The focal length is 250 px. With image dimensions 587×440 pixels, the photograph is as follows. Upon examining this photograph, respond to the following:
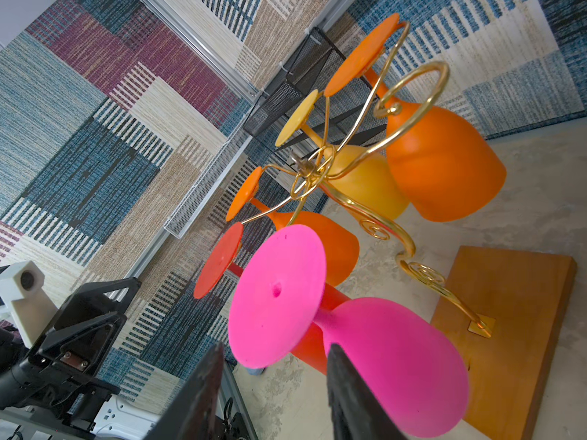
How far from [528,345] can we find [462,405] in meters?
0.185

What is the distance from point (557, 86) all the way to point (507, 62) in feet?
0.262

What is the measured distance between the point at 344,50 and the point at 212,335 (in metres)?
0.846

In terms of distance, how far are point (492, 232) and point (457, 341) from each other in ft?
0.576

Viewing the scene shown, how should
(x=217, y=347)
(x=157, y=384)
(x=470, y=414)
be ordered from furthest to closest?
(x=157, y=384)
(x=470, y=414)
(x=217, y=347)

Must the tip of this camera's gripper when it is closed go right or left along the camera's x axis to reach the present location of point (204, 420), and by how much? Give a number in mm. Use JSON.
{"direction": "left", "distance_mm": 19}

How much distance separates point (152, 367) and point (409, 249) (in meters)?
0.824

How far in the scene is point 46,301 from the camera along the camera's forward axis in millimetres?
267

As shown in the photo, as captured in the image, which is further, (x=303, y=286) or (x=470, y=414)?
(x=470, y=414)

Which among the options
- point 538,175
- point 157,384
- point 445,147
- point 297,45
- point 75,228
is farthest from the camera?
point 157,384

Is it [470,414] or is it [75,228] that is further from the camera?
[75,228]

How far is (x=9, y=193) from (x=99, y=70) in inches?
14.82

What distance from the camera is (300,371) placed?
0.547 m

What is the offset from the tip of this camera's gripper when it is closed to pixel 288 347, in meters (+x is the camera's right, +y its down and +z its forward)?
(0.004, 0.002, 0.014)

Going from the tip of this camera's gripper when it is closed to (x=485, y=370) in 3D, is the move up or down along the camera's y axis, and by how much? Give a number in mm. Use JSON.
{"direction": "down", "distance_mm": 116}

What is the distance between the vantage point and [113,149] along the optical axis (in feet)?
2.170

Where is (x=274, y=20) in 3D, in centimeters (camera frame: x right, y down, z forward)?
(-4.4, -43.0, 56.5)

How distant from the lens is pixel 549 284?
0.312 metres

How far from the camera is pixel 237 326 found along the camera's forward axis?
5.76 inches

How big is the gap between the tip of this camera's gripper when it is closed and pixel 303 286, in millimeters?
37

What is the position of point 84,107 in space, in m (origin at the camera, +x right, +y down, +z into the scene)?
(-0.570, -0.286, 0.627)

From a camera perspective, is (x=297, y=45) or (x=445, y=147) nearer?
(x=445, y=147)

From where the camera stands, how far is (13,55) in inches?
21.95

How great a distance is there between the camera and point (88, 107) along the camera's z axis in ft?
2.070

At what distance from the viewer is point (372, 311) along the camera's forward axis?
0.603ft

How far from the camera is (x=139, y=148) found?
0.693m

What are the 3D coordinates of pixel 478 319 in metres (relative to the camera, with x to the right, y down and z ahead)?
(0.232, 0.117, 0.332)
